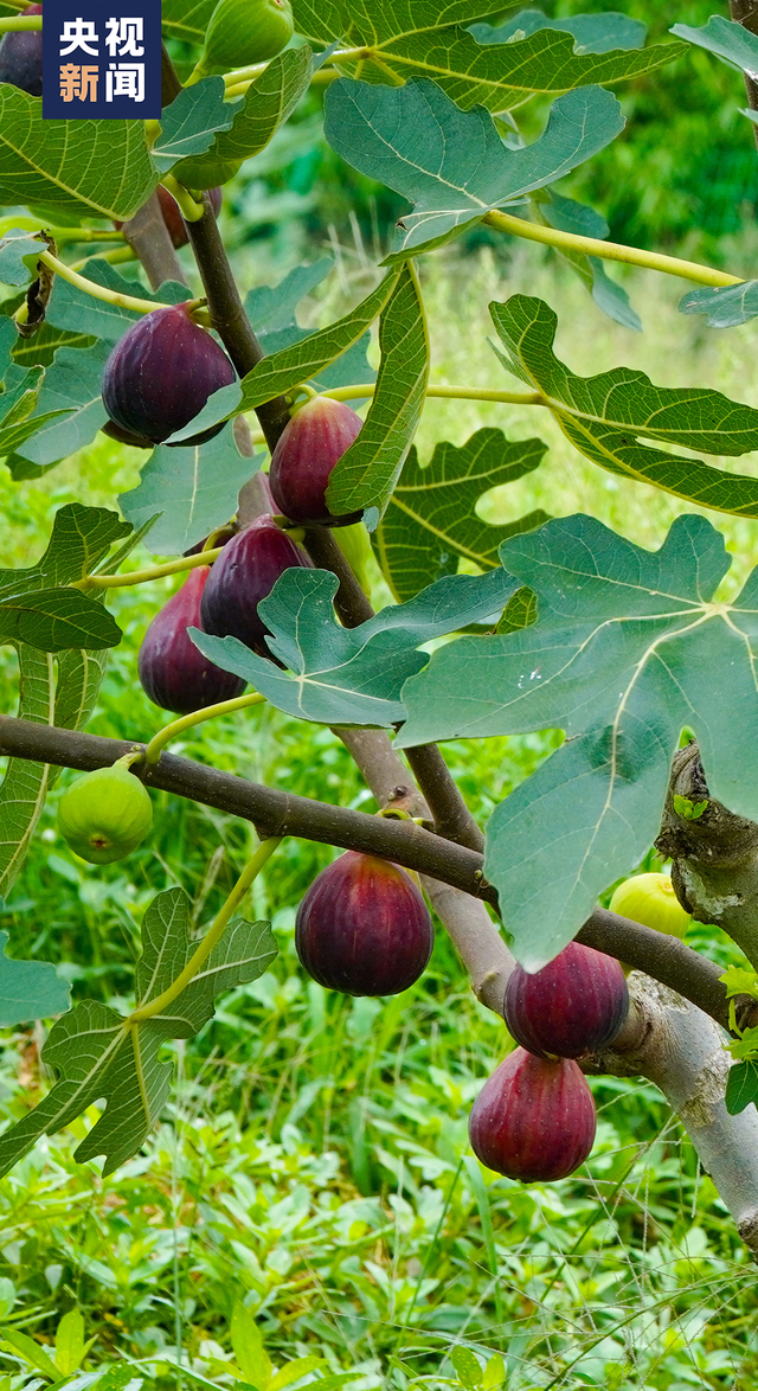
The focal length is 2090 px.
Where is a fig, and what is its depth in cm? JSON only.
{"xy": [181, 655], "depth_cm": 87.2}
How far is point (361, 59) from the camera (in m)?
0.774
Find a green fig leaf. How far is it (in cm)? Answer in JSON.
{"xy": [352, 653], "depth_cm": 68.2}
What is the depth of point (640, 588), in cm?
65.2
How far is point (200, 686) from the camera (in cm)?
87.4
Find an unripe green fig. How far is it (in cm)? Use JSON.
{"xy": [104, 814], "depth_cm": 69.3}
